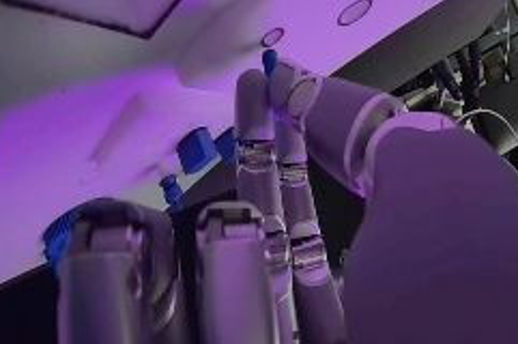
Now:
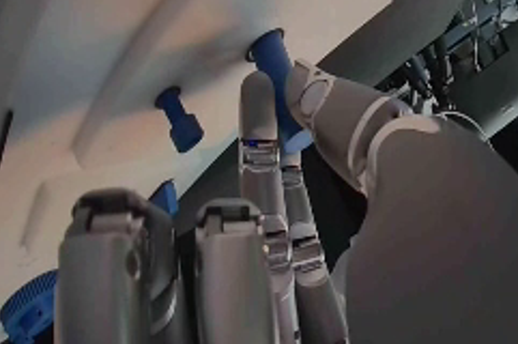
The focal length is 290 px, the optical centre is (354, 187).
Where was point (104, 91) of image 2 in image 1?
[229, 12]
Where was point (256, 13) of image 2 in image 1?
out of view
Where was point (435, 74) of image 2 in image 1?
[467, 76]
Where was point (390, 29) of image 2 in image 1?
[438, 23]
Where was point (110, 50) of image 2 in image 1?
out of view
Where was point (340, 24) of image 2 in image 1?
[406, 8]
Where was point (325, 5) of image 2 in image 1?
out of view
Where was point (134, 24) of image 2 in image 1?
out of view
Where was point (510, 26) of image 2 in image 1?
out of view
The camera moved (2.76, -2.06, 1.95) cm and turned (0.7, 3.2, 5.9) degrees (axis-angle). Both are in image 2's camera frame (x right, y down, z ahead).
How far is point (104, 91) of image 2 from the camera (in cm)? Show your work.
Match in image 1: (229, 12)
Lens distortion: too large to triangulate
Depth by eye ≈ 7.6 cm
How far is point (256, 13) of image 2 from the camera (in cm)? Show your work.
Match in image 1: out of view, so can't triangulate
Depth by eye ≈ 10.8 cm
